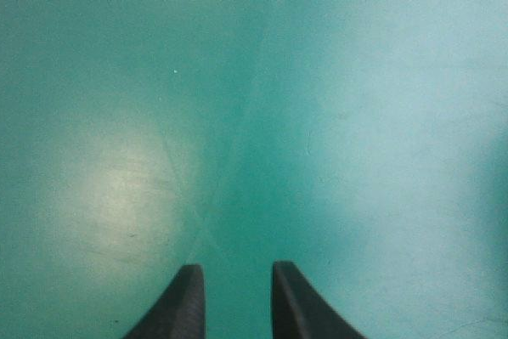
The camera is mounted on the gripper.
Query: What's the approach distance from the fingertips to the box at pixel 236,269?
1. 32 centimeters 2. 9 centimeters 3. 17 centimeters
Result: 2.
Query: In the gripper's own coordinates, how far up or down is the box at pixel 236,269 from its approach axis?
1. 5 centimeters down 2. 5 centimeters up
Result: 1.
